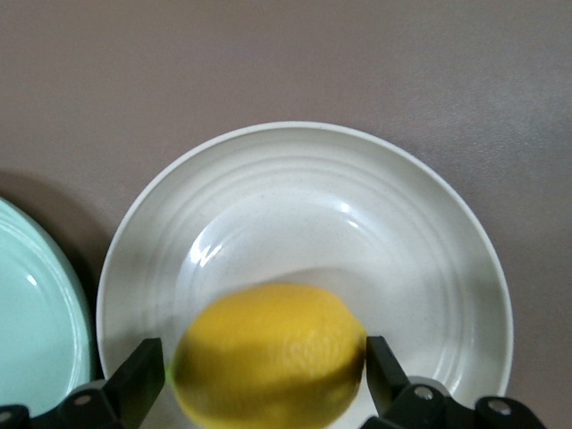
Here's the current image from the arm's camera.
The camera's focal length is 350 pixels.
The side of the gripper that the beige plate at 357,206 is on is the right.
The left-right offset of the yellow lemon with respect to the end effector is 3mm right.
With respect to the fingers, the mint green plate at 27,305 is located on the left.
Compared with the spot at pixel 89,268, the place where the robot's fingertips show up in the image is lower.
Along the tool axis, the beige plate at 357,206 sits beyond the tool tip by 13mm.
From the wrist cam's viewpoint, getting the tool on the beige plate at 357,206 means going up.
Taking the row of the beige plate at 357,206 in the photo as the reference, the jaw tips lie below it.
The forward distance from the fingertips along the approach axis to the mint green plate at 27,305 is 34mm.
